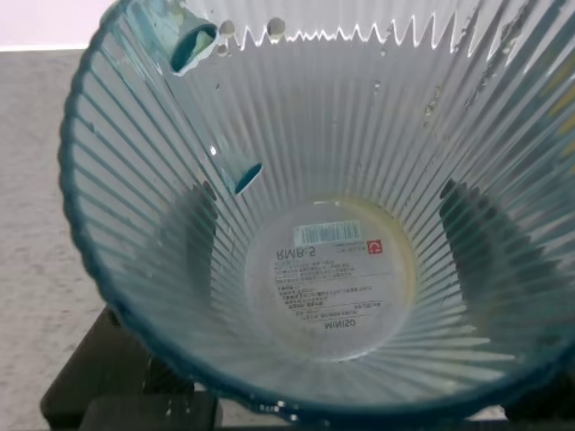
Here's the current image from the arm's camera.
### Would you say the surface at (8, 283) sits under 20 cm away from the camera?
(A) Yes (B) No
B

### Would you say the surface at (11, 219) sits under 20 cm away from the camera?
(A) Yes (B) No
B

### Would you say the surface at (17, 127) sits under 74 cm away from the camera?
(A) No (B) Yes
B

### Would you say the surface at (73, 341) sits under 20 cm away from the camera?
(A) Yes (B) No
B

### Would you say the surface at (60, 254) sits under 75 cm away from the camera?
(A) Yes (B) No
A

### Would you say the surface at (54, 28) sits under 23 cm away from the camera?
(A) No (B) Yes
A

